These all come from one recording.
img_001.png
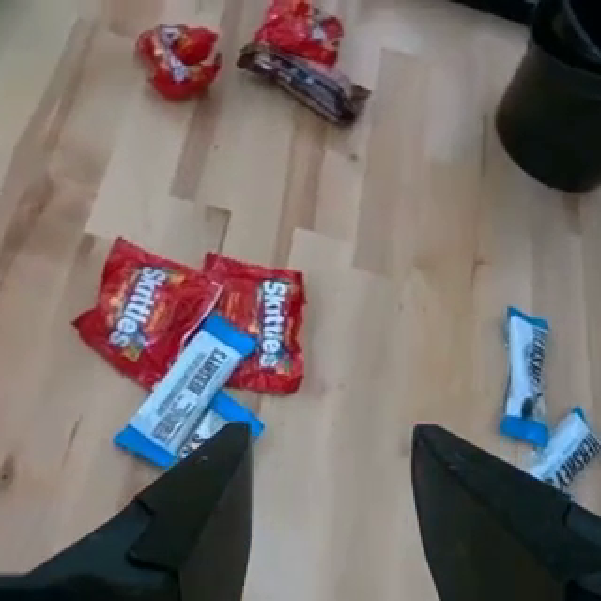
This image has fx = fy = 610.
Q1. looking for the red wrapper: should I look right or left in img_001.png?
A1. left

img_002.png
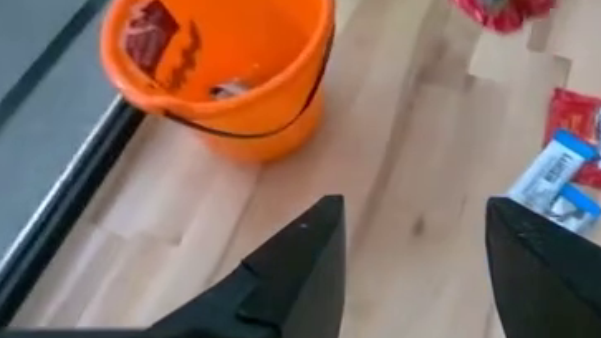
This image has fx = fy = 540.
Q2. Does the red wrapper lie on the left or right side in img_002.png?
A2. right

